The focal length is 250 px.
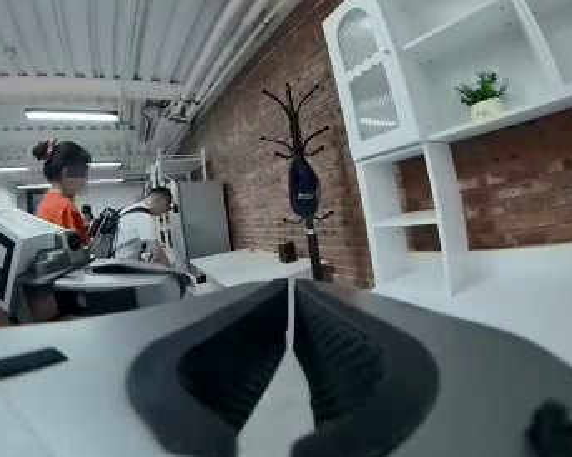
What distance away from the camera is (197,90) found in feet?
8.391

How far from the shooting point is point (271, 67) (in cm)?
176.5

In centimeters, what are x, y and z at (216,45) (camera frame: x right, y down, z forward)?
(-60.9, -150.8, 169.7)

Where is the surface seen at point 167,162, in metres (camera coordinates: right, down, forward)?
(-1.716, -0.882, 3.312)

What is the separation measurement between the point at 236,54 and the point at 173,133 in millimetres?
2567

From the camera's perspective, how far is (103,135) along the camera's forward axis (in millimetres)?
3852

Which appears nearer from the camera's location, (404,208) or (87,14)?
(404,208)

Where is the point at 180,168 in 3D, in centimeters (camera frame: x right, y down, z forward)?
(-158.4, -83.2, 350.8)

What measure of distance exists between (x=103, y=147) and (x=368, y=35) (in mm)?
5051

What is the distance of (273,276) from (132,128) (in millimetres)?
4167

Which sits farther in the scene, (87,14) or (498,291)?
(87,14)

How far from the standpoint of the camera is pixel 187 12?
160.7cm

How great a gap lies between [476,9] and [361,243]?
120.5 centimetres

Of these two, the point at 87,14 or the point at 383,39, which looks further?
the point at 87,14

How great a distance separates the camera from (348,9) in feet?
2.411

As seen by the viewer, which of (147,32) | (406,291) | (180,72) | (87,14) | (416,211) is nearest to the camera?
(406,291)

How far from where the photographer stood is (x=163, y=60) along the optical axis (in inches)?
91.07

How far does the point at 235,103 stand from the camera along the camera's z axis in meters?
2.400

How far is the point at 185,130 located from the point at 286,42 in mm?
2953

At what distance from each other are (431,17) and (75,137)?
540.9 cm

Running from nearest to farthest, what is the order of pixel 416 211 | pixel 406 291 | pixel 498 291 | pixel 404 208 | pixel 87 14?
pixel 498 291, pixel 406 291, pixel 416 211, pixel 404 208, pixel 87 14

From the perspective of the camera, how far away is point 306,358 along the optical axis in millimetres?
108

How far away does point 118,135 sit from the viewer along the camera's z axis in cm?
391.3
